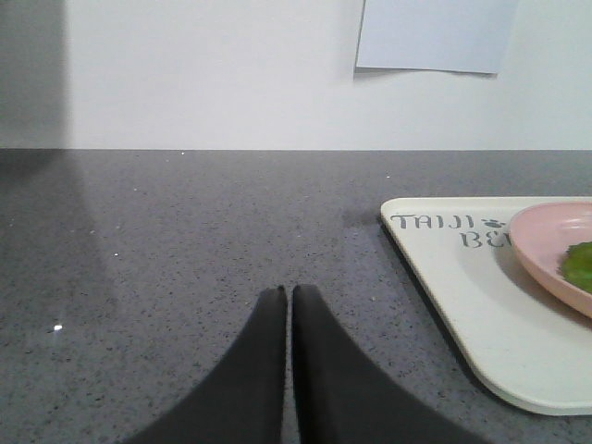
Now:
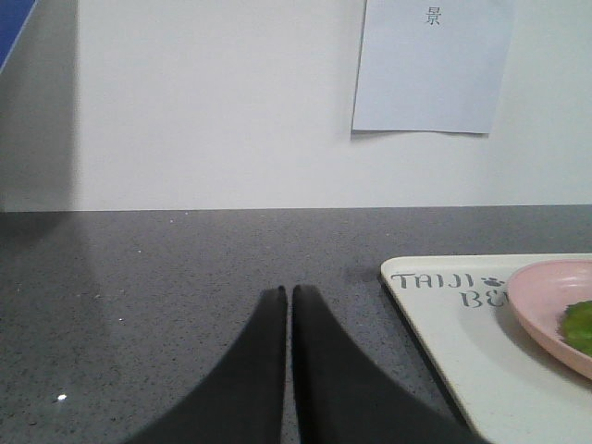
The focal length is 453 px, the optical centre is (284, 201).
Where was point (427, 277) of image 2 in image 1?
[427, 218]
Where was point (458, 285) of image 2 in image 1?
[458, 226]
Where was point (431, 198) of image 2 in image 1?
[434, 141]
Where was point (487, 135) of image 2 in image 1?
[496, 75]
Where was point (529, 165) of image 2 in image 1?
[537, 107]
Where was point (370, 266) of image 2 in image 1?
[370, 207]
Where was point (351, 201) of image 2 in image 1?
[351, 143]
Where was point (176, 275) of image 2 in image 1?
[172, 213]
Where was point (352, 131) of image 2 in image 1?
[356, 69]
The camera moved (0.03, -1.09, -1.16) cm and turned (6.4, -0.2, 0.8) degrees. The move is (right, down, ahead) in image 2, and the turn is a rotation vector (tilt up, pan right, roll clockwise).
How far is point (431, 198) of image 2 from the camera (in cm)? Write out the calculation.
In image 1: (434, 141)
Lens distortion: small
Corrected for the turn = (434, 141) rotated by (-6.4, 0.2, -0.8) degrees = (434, 190)
Disparity in y = 190 - 198 = -8 px, too small to triangulate
Depth by eye ~ 67.4 cm
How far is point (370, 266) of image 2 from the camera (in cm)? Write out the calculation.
In image 1: (370, 207)
Lens distortion: small
Corrected for the turn = (370, 207) rotated by (-6.4, 0.2, -0.8) degrees = (373, 257)
Disparity in y = 257 - 266 = -9 px, too small to triangulate
Depth by eye ~ 48.2 cm
